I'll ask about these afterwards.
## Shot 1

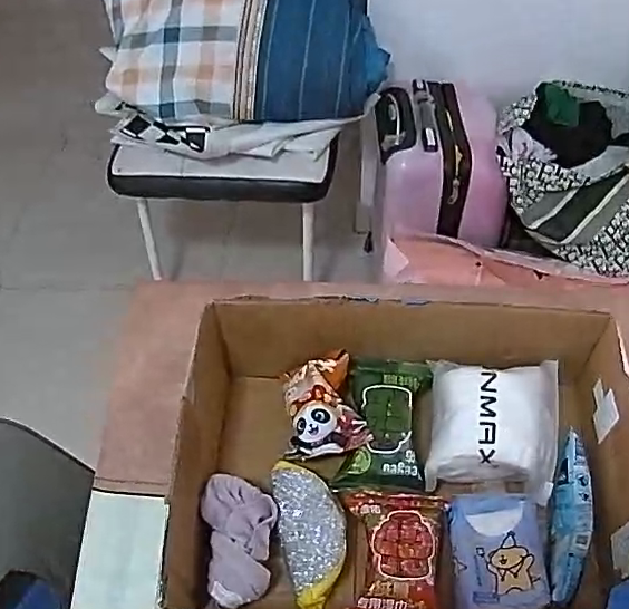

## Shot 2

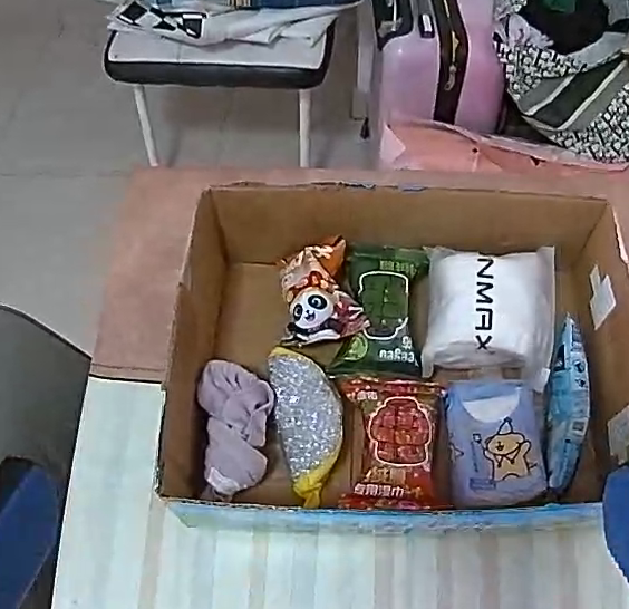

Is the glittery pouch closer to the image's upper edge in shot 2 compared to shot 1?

yes

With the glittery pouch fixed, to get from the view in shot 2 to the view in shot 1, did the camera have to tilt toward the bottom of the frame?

no

